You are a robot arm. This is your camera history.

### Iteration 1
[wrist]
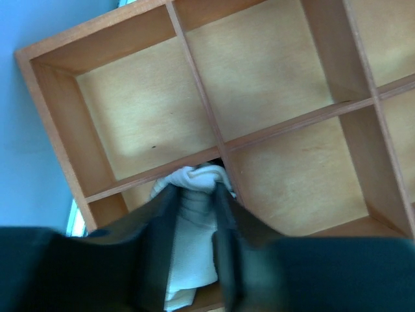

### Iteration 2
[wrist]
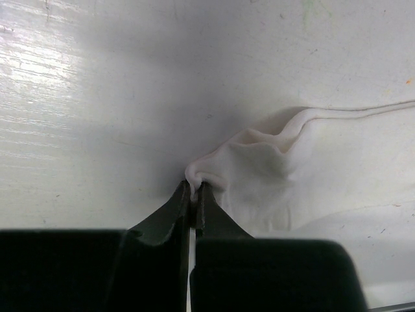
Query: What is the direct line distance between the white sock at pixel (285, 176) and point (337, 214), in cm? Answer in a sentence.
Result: The distance is about 8.8 centimetres.
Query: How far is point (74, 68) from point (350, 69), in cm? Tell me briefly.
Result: About 13.8 centimetres apart.
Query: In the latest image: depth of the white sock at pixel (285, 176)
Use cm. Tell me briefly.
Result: About 16.5 centimetres.
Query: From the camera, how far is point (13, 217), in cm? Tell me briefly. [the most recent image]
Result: Looks like 13.5 centimetres.
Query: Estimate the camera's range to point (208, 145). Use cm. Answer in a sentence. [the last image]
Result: I'd say 14.2 centimetres.
